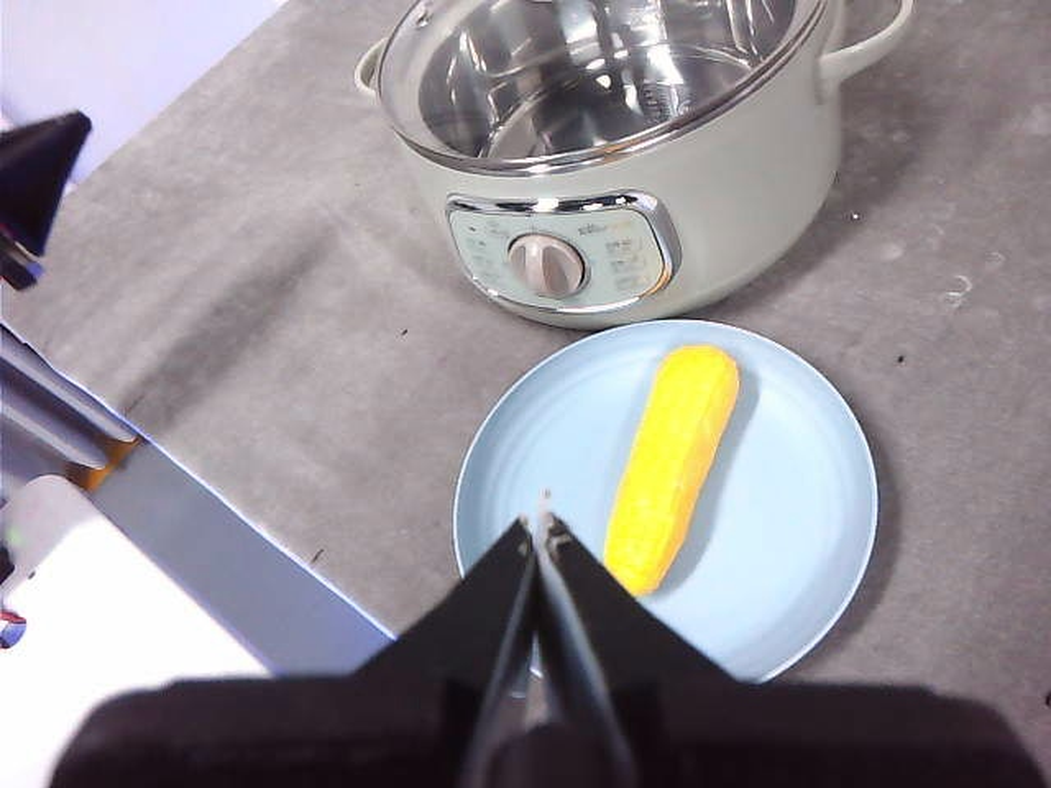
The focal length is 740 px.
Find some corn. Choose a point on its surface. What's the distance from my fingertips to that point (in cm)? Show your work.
Where the fingertips would meet: pixel (538, 534), depth: about 13.4 cm
Corn: pixel (695, 384), depth: about 36.0 cm
Ahead = object depth - fingertip depth = 36.0 - 13.4 = 22.6 cm
Right of the fingertips: about 7.6 cm
Down from the fingertips: about -2.9 cm
Straight-line distance = sqrt(ahead^2 + right^2 + down^2) = sqrt(22.6^2 + 7.6^2 + (-2.9)^2) = 24.0 cm
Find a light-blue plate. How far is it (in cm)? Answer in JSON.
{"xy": [767, 570], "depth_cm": 33.4}
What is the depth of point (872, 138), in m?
0.464
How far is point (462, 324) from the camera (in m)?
0.486
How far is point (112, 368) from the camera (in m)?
0.569
